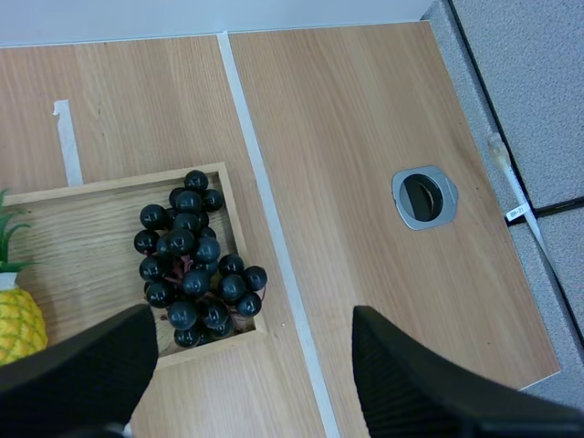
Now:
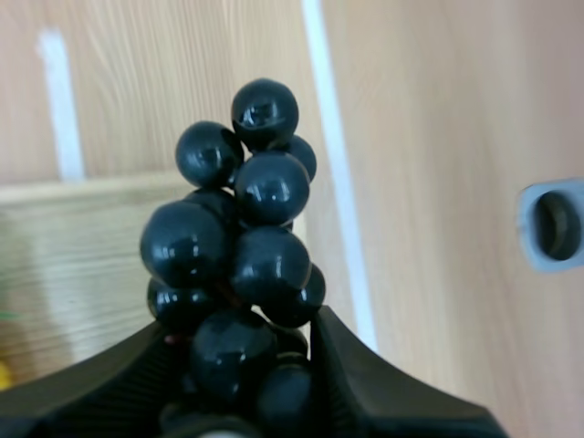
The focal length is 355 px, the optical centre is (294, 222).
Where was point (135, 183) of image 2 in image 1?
[119, 184]
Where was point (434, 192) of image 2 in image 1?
[328, 181]
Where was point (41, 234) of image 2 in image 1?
[57, 223]
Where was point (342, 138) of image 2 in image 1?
[259, 150]
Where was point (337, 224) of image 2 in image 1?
[260, 206]
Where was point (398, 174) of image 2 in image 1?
[301, 171]
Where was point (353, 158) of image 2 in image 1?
[268, 162]
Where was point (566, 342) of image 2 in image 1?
[441, 279]
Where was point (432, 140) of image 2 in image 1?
[323, 147]
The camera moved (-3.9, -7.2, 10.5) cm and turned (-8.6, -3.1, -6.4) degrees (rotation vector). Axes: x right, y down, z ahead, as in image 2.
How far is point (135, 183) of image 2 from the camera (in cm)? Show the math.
In image 1: (119, 184)
Lens distortion: small
Without the rotation = (119, 184) rotated by (8.6, 3.1, 6.4) degrees = (145, 112)
Parallax in y = 112 - 183 = -71 px
Pixels from centre = 112 - 222 = -110 px
Depth = (focal length * move down - pixels from centre * move ahead) / parallax = (355 * (-7.2) - (-110) * 10.5) / (-71) = (-2556 - (-1155)) / (-71) = -1401 / (-71) = 19.7 cm
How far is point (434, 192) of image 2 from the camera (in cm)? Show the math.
In image 1: (328, 181)
Lens distortion: small
Without the rotation = (328, 181) rotated by (8.6, 3.1, 6.4) degrees = (356, 131)
Parallax in x = 356 - 434 = -78 px
Pixels from centre = 356 - 294 = 62 px
Depth = (focal length * move right - pixels from centre * move ahead) / parallax = (355 * (-3.9) - 62 * 10.5) / (-78) = (-1384.5 - 651) / (-78) = -2035.5 / (-78) = 26.1 cm
